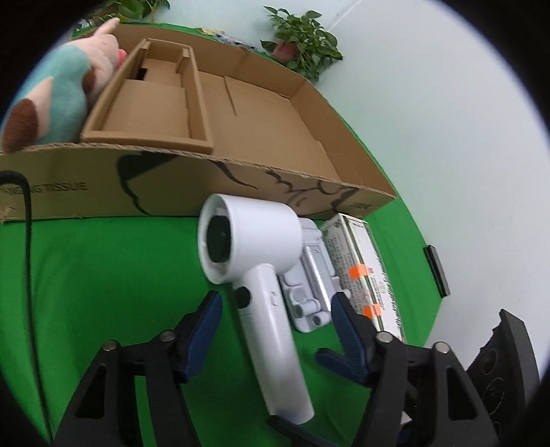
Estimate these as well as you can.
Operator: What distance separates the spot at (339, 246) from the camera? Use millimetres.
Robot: About 222 mm.
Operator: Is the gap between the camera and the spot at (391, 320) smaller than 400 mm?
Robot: Yes.
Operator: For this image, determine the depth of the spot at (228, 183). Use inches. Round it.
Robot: About 5 in.
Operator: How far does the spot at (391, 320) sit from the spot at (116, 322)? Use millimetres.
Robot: About 239 mm.
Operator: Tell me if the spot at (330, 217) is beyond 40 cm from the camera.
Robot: No.
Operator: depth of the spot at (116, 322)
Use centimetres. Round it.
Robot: About 9 cm.
